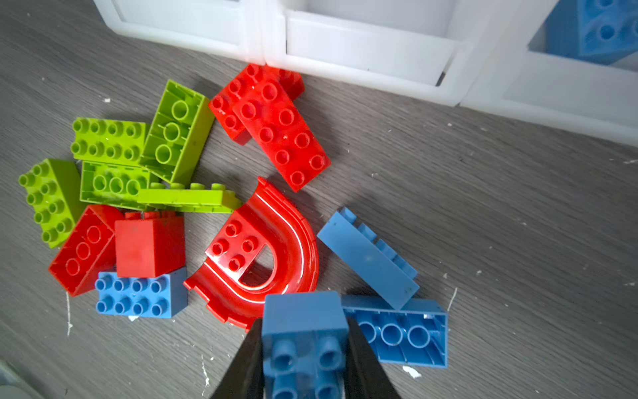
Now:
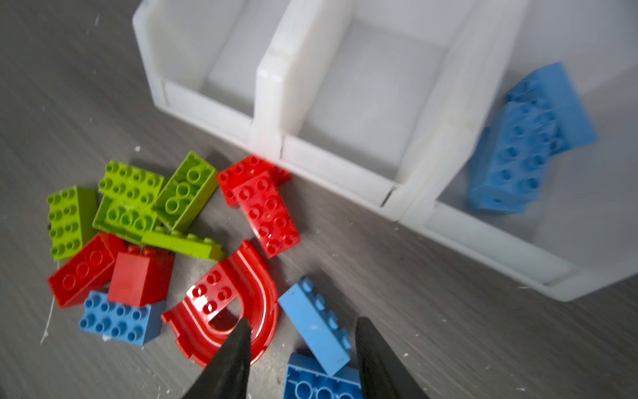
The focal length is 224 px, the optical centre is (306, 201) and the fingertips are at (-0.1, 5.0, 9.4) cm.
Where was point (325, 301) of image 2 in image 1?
[372, 229]
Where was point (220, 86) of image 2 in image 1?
out of view
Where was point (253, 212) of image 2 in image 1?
[264, 134]
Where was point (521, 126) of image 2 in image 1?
out of view
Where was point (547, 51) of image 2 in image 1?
out of view
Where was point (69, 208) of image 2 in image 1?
[47, 185]
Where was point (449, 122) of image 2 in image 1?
out of view
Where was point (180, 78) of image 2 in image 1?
out of view
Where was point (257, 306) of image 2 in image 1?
[292, 251]
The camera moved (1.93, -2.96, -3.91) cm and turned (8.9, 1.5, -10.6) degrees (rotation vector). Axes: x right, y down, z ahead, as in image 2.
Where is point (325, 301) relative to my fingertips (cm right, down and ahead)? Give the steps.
In image 1: (372, 229)
Lens distortion: small
With the camera's turn undone = (372, 229) rotated by (-8.9, -1.5, 10.6) degrees = (358, 276)
Parallax in x = 358 - 325 = 33 px
Pixels from centre = 358 - 306 = 52 px
Depth = (focal length · move right - pixels from centre · move ahead) / parallax = (224 · 1.93 - 52 · (-3.91)) / 33 = (432.32 - (-203.32)) / 33 = 635.64 / 33 = 19.3 cm
Right of the camera ≈ 1.7 cm
Down from the camera ≈ 8.0 cm
Offset = (right, down, depth) - fingertips = (1.7, 8.0, 19.3) - (-0.1, 5.0, 9.4) = (1.8, 3.0, 9.9) cm
Would the fingertips close on that exact spot? no
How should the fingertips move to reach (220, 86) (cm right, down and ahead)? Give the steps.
In image 1: out of view, so can't triangulate
Depth by eye ≈ 23.9 cm
Right of the camera ≈ -9.2 cm
Down from the camera ≈ -11.5 cm
Offset = (right, down, depth) - fingertips = (-9.2, -11.5, 23.9) - (-0.1, 5.0, 9.4) = (-9.1, -16.5, 14.5) cm
Would the fingertips close on that exact spot? no
